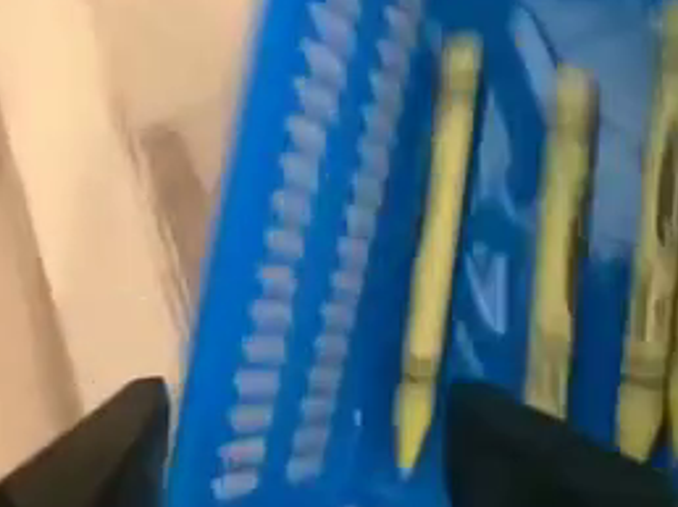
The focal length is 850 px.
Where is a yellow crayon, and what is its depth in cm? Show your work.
Position in the image: (463, 53)
Opposite edges: (405, 474), (466, 34)
Size in pixels = √((466 − 405)² + (474 − 34)²) = 444 px
Physical size ≈ 9.7 cm
Depth = focal length × physical size / size in pixels = 850 × 9.7 / 444 = 18.6 cm
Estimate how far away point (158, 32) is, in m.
0.23
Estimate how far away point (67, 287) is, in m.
0.24
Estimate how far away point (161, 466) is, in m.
0.09
